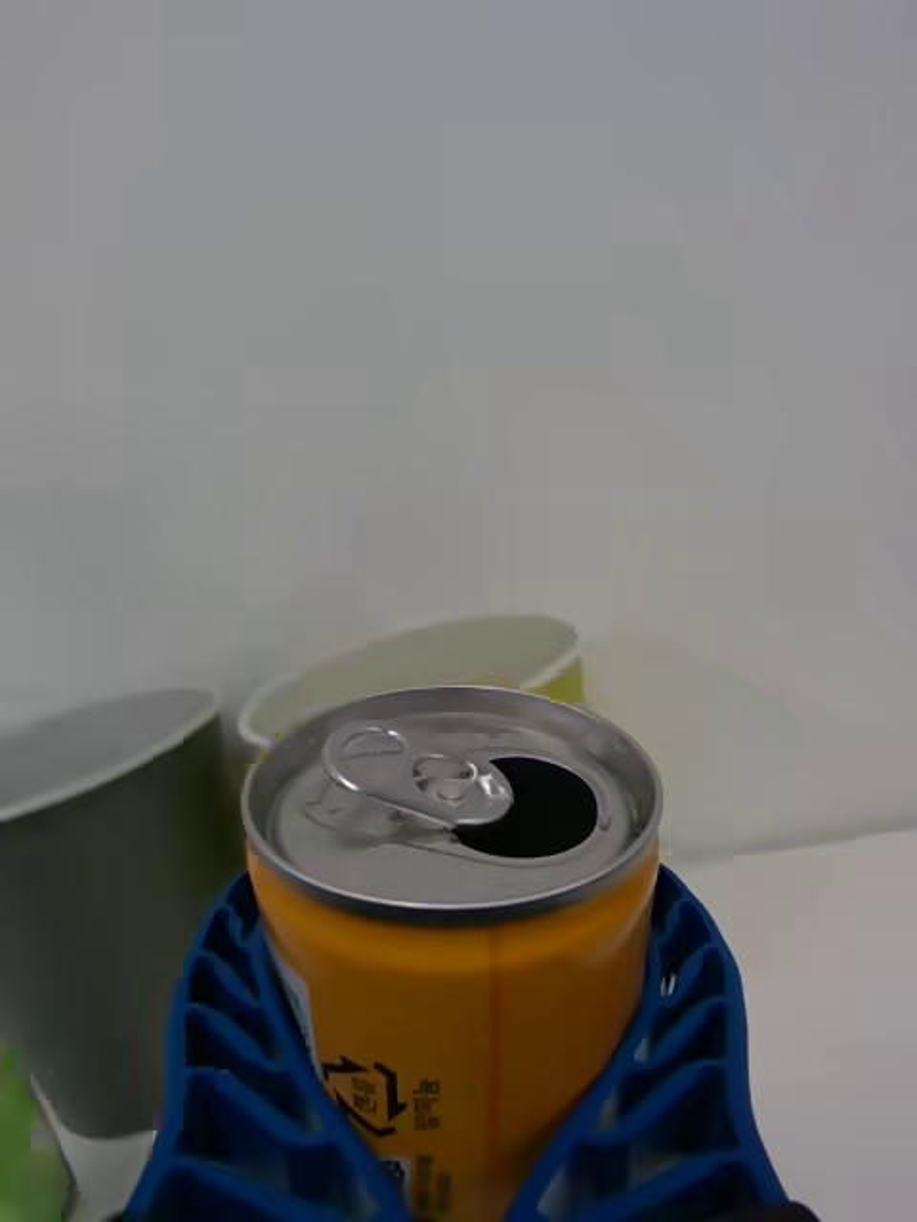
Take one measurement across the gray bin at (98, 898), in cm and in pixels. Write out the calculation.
Physical size ~ 27.9 cm
Edge pixels: (121, 697), (121, 1137)
Size in pixels = 1137 - 697 = 440 px
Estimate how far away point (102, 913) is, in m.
0.405
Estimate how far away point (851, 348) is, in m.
0.462
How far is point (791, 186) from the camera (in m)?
0.442
